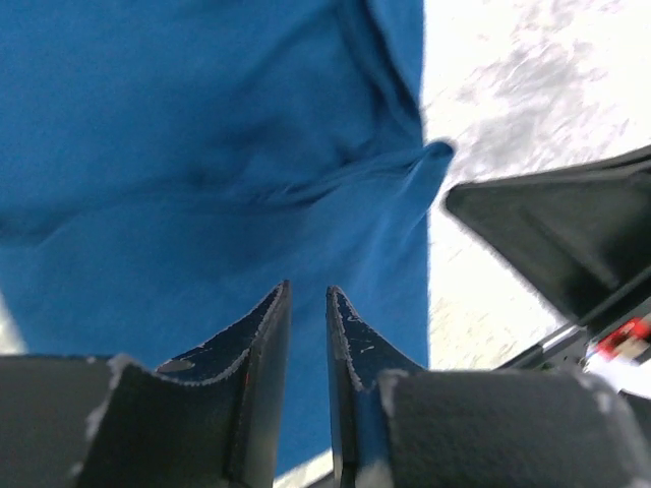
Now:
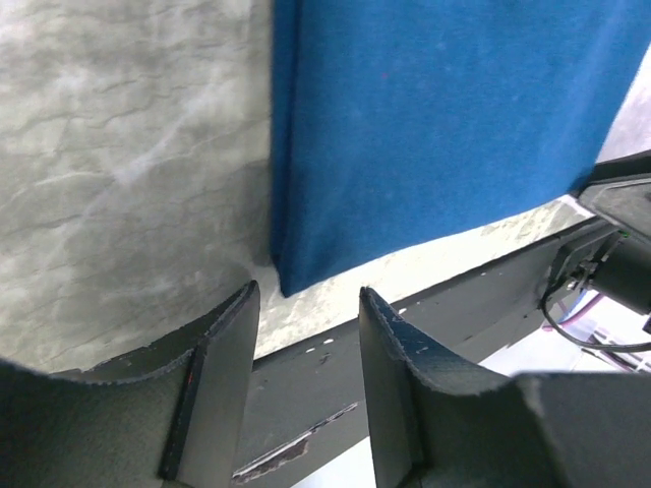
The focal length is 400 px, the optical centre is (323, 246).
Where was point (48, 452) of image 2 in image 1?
on the gripper
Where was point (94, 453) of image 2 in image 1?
on the gripper
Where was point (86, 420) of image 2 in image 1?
on the gripper
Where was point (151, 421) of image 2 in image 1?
on the gripper
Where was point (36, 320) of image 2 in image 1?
out of view
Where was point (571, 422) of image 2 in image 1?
on the gripper
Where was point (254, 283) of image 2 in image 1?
on the gripper
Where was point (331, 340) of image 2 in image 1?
out of view
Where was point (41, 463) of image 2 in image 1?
on the gripper
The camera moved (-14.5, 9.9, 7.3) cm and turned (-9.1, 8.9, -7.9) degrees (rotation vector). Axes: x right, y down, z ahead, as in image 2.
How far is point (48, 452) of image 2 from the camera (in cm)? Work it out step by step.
Same point in image 1: it moves with the camera, so can't triangulate
Depth ≈ 4.3 cm
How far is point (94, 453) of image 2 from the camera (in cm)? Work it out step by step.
Same point in image 1: it moves with the camera, so can't triangulate
Depth ≈ 5.1 cm
